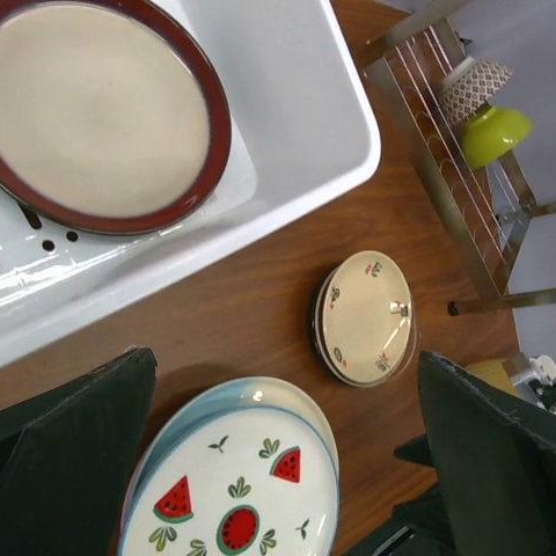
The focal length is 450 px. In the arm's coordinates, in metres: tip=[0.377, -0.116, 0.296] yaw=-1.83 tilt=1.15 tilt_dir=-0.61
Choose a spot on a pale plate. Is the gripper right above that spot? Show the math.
Pale plate: at (260, 495)
Where the gripper would land: (91, 363)
Error right in the picture ~ 0.143 m
Error up in the picture ~ -0.115 m
Picture right, in the arm's axes = (cos(yaw), sin(yaw)) = (cos(-1.83), sin(-1.83)) = (-0.256, -0.967)
Picture up, in the arm's axes = (-sin(yaw), cos(yaw)) = (0.967, -0.256)
Move = error right * picture right + error up * picture up = 0.143 * (-0.256, -0.967) + (-0.115) * (0.967, -0.256) = (-0.148, -0.109) m
New position = tip + move = (0.377, -0.116) + (-0.148, -0.109) = (0.229, -0.225) m
Length of the move = sqrt((-0.148)**2 + (-0.109)**2) = 0.184 m
Lined up (within 0.02 m)? 0.184 >= 0.02, so no
